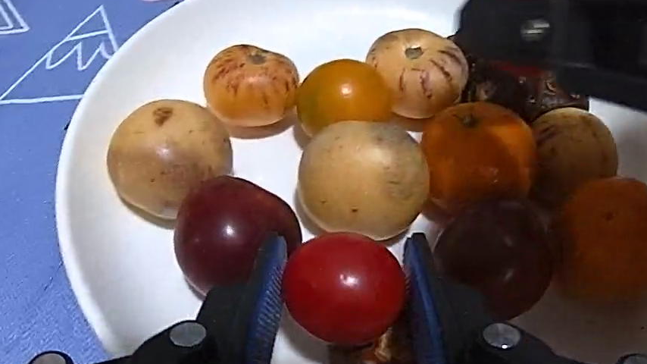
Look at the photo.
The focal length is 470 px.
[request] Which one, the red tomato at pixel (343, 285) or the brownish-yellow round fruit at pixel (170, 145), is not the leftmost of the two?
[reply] the red tomato
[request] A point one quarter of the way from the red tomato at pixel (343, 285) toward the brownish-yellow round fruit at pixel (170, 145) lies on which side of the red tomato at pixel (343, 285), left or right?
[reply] left
